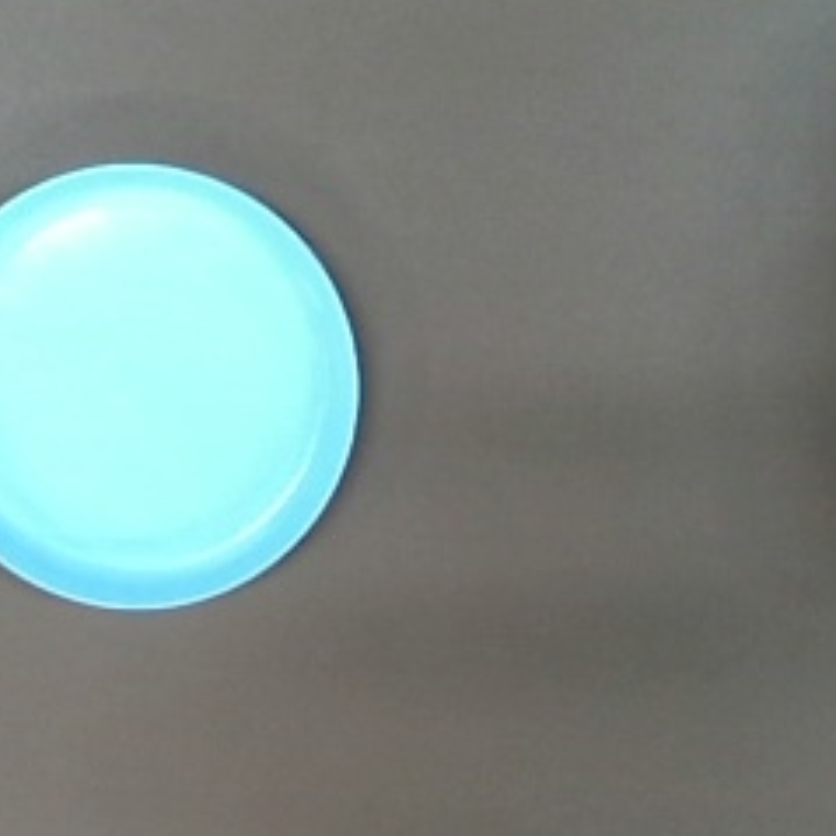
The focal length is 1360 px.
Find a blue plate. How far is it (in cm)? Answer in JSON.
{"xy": [138, 362], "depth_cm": 57.6}
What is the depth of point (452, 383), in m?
0.581
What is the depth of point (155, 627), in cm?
60.3
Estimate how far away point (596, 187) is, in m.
0.564
